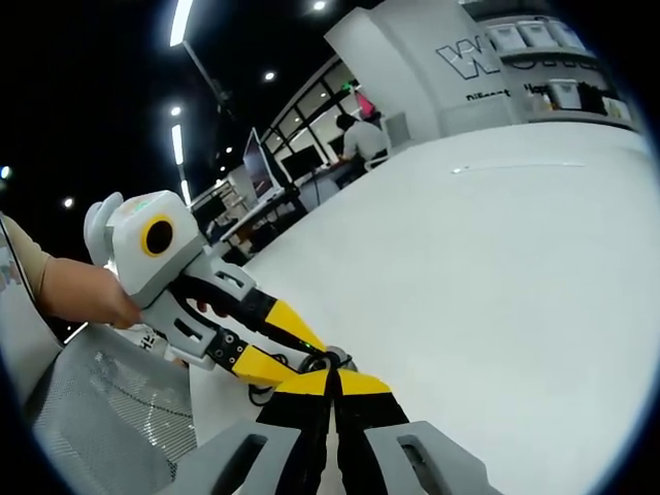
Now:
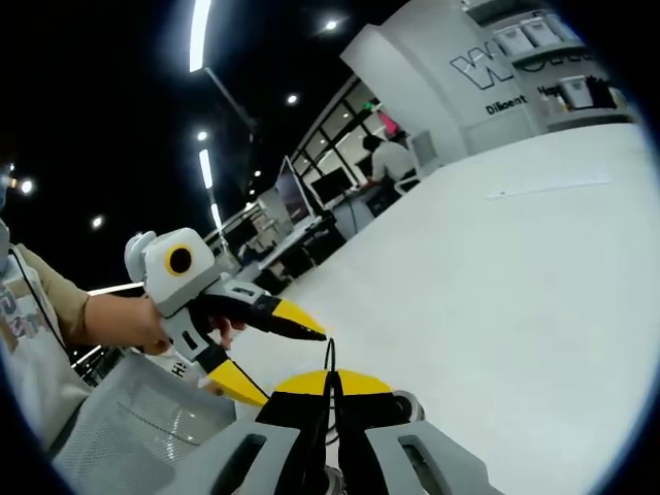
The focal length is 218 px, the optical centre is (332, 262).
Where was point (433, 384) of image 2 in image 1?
[374, 344]
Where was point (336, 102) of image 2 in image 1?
[314, 81]
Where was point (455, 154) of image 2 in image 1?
[428, 135]
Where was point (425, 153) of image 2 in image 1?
[398, 134]
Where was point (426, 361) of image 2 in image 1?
[368, 321]
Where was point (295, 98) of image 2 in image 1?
[272, 75]
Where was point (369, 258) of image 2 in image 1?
[327, 227]
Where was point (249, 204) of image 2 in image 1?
[219, 181]
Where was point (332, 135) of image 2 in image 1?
[307, 114]
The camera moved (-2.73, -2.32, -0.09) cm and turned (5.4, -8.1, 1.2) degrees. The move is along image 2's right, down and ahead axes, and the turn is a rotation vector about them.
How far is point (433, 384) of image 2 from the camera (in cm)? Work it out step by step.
In image 1: (374, 344)
Lens distortion: too large to triangulate
Estimated depth ≈ 14.2 cm
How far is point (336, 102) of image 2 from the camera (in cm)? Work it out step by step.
In image 1: (314, 81)
Lens distortion: too large to triangulate
Estimated depth ≈ 282.2 cm
